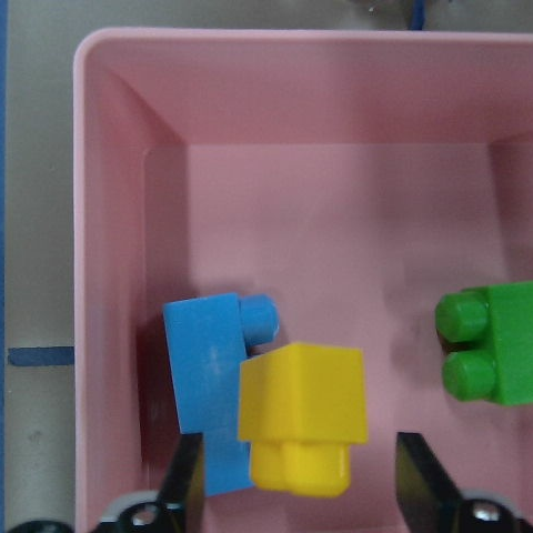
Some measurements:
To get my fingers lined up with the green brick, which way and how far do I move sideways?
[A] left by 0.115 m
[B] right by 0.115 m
B
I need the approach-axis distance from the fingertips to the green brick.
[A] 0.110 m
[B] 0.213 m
A
